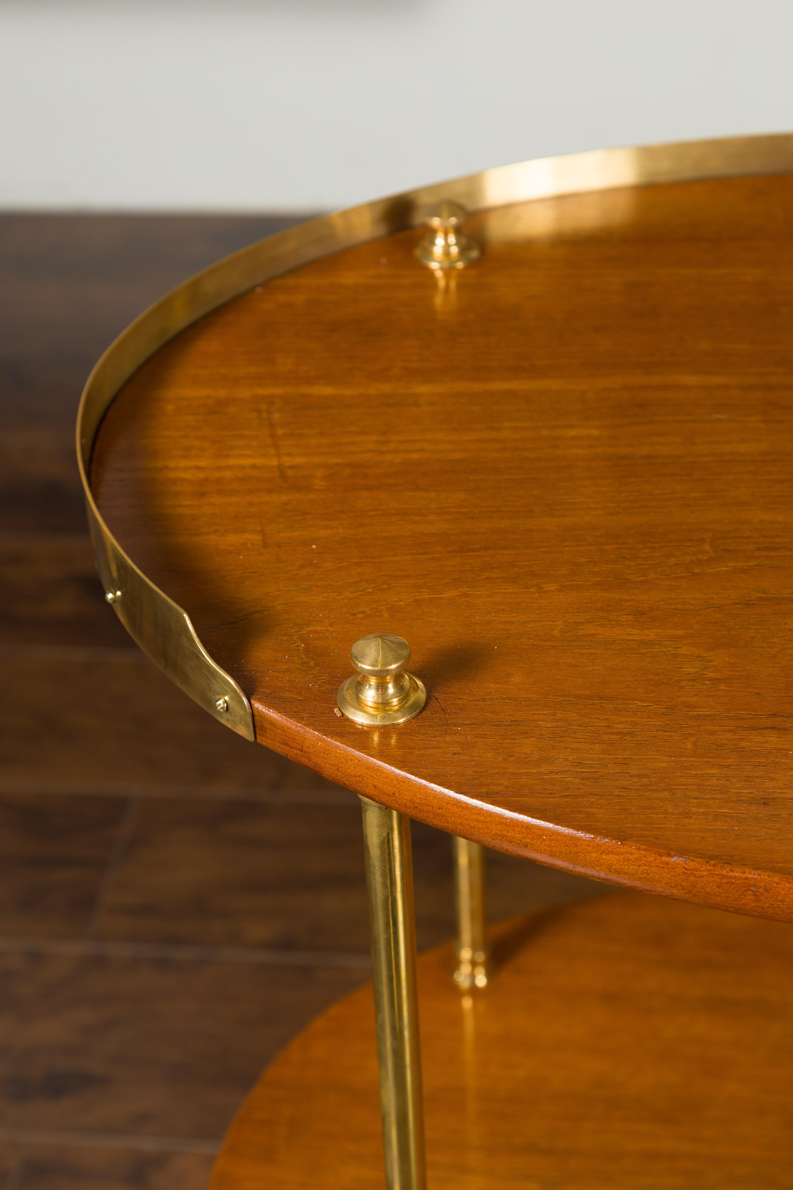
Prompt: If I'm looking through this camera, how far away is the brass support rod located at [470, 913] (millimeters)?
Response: 1166 millimeters

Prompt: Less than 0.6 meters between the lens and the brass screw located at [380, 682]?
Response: no

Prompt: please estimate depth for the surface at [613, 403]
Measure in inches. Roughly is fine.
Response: 36 inches

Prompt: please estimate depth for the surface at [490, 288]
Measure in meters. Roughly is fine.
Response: 1.00 meters

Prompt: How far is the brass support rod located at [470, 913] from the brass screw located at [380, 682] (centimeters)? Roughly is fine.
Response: 42 centimeters

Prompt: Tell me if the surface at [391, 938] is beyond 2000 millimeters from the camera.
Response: no

